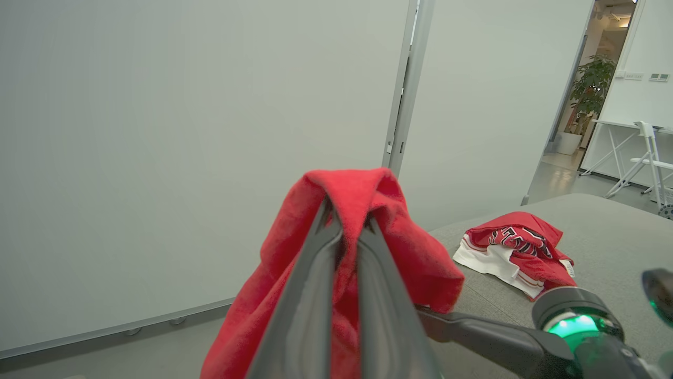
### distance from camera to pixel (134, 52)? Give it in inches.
Roughly 16.6 inches from the viewpoint.

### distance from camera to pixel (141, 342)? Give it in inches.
Roughly 24.7 inches from the viewpoint.

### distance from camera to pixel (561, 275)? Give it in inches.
Roughly 15.5 inches from the viewpoint.

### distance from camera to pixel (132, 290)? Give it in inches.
Roughly 23.0 inches from the viewpoint.

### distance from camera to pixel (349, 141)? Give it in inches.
Roughly 27.8 inches from the viewpoint.

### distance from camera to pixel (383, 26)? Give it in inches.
Roughly 24.2 inches from the viewpoint.

